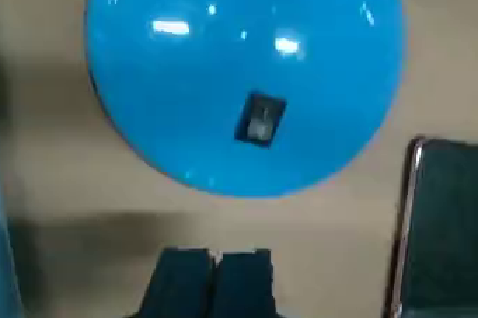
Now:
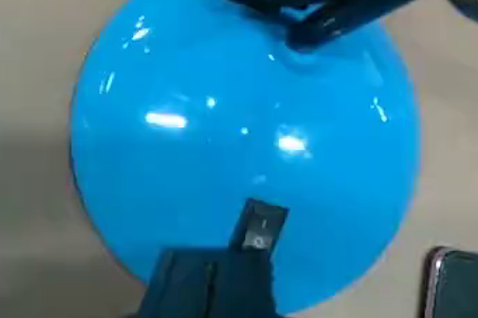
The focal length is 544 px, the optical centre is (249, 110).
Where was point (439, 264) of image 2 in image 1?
[420, 152]
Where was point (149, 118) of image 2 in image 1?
[156, 25]
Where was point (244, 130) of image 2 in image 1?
[243, 35]
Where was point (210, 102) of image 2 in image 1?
[212, 9]
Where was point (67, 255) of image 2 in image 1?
[91, 149]
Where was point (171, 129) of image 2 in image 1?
[177, 37]
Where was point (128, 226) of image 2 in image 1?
[143, 121]
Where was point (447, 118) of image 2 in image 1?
[430, 20]
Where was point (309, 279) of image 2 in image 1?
[304, 165]
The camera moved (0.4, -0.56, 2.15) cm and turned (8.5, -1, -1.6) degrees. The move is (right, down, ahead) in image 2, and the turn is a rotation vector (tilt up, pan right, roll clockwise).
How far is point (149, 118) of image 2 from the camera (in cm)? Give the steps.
Match in image 1: (156, 25)
Lens distortion: small
Corrected for the turn = (156, 25) rotated by (-8.5, 1, 1.6) degrees = (168, 104)
Shift in x = 168 - 149 = 19 px
Pixels from centre = 168 - 249 = -81 px
Depth = (focal length · move right - pixels from centre · move ahead) / shift = (544 · 0.4 - (-81) · 2.15) / 19 = (217.6 - (-174.15)) / 19 = 391.75 / 19 = 20.6 cm
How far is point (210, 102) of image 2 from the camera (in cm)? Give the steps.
Match in image 1: (212, 9)
Lens distortion: small
Corrected for the turn = (212, 9) rotated by (-8.5, 1, 1.6) degrees = (224, 90)
Shift in x = 224 - 210 = 14 px
Pixels from centre = 224 - 249 = -25 px
Depth = (focal length · move right - pixels from centre · move ahead) / shift = (544 · 0.4 - (-25) · 2.15) / 14 = (217.6 - (-53.75)) / 14 = 271.35 / 14 = 19.4 cm
